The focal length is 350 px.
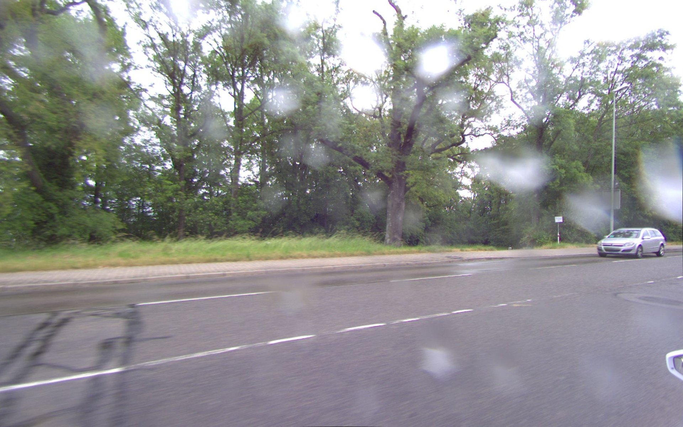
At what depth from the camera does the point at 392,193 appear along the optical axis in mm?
20327

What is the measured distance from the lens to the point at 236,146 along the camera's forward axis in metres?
27.9

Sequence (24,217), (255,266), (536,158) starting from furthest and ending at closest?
(536,158) > (24,217) > (255,266)

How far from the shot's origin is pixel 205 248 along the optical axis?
14.8 metres

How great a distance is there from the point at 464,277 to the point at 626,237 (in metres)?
13.7

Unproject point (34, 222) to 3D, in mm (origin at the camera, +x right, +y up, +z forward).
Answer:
(-16015, -301, 18135)

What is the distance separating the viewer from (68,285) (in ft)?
27.1

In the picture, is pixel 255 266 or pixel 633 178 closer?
pixel 255 266

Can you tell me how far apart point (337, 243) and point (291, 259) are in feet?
18.7

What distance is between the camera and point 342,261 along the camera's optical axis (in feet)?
41.8

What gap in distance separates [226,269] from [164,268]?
6.00 ft

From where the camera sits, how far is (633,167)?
97.6 feet

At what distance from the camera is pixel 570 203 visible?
26.8m

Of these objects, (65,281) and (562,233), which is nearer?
(65,281)

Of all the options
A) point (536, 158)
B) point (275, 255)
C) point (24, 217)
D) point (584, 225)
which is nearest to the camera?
point (275, 255)

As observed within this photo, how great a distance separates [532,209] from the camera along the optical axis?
28331 mm

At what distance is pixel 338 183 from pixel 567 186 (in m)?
18.5

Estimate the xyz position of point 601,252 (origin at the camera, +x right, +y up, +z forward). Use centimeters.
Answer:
(1339, -183, 1824)

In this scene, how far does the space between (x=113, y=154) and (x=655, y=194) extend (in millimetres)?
46865

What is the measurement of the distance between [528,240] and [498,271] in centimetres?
2017

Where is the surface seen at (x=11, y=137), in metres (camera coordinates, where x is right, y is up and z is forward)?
(-14.55, 3.29, 15.32)

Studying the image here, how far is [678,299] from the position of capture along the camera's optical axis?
6946 mm
